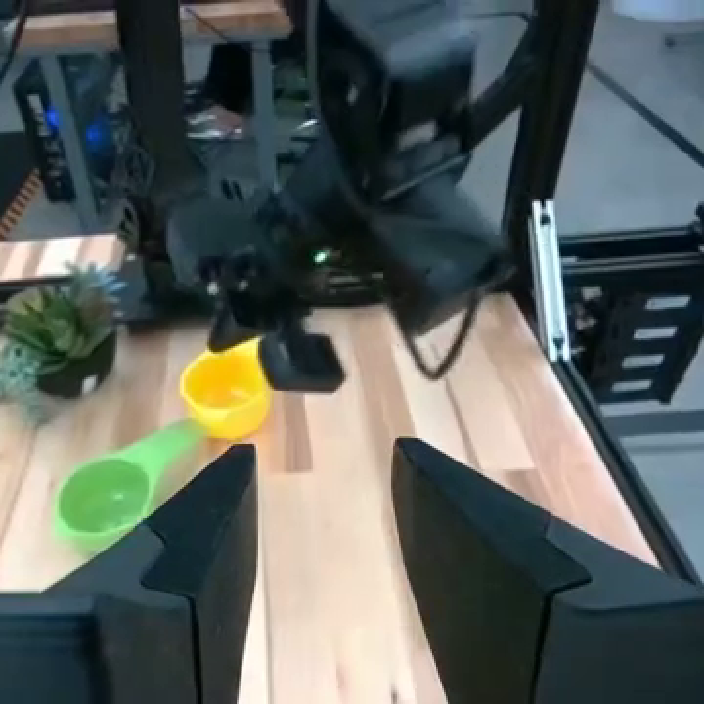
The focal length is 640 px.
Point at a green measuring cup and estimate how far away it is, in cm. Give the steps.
Location: (104, 505)
Edges: (58, 535), (196, 424)
Size in pixels = sqrt((196 - 58)^2 + (535 - 424)^2) = 177 px
True size: about 13.8 cm
Depth = focal length * true size / size in pixels = 640 * 13.8 / 177 = 49.9 cm
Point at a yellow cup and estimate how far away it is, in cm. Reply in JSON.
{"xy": [225, 392], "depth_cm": 58.5}
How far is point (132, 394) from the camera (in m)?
0.606
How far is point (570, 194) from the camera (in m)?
2.489
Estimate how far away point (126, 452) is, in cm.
49.8
